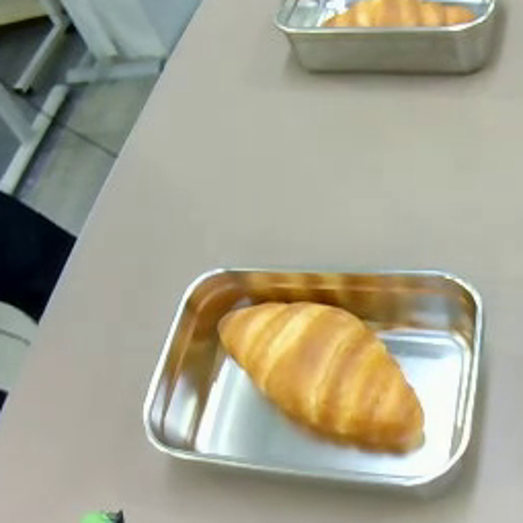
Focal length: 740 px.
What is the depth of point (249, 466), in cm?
41.8
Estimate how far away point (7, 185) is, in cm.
199.2
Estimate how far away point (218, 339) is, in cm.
48.2
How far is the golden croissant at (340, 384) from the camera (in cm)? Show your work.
True span: about 12.6 cm
Edges: (260, 304), (406, 450)
Span in the image = sqrt((406 - 260)^2 + (450 - 304)^2) = 206 px
Depth = focal length * true span / span in the image = 740 * 12.6 / 206 = 45.3 cm
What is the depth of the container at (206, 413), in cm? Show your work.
True span: about 12.1 cm
Edges: (301, 476), (324, 274)
Span in the image = sqrt((324 - 301)^2 + (476 - 274)^2) = 203 px
Depth = focal length * true span / span in the image = 740 * 12.1 / 203 = 44.1 cm
